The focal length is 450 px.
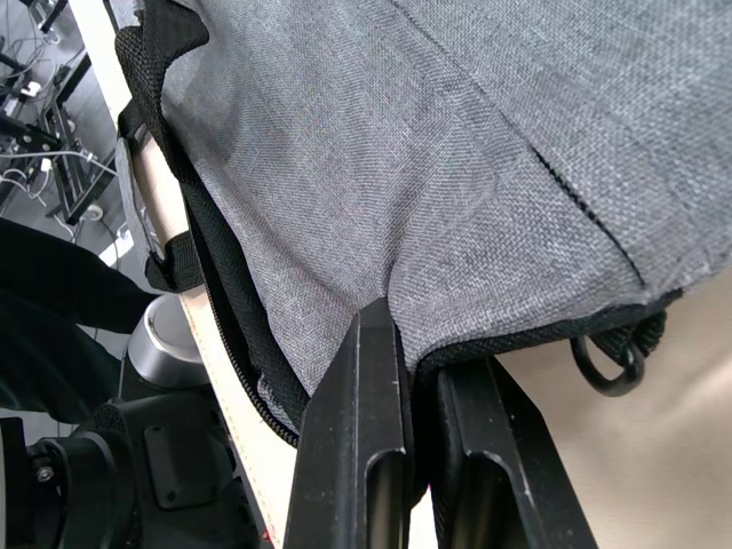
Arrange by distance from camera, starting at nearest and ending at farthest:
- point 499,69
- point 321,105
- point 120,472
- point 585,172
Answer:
point 585,172, point 499,69, point 321,105, point 120,472

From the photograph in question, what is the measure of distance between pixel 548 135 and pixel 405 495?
56 millimetres

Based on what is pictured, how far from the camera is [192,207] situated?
154 mm

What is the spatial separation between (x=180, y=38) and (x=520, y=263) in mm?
157

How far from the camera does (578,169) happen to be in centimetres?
6.3

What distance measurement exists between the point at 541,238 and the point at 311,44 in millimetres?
102

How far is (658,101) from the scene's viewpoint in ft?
0.199

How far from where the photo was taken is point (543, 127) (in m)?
0.071

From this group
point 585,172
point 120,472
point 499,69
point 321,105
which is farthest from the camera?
point 120,472

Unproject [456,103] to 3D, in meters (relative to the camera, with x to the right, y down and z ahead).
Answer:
(0.019, -0.035, 0.094)

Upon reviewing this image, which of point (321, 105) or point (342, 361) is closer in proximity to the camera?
point (342, 361)

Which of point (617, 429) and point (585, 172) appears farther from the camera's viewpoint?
point (617, 429)

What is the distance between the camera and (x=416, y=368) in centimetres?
6.7

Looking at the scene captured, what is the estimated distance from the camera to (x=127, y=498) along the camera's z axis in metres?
0.257

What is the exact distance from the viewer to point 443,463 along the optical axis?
62 mm

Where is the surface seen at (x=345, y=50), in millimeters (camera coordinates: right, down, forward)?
(-5, -60, 123)

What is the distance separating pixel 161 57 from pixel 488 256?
0.479 feet

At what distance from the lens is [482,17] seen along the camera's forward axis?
0.310 feet

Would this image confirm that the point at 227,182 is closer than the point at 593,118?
No

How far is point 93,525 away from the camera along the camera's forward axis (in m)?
0.239

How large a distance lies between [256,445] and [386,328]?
0.408 ft

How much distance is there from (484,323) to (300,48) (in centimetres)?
11.0

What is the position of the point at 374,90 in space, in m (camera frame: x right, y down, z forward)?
(0.002, -0.046, 0.113)
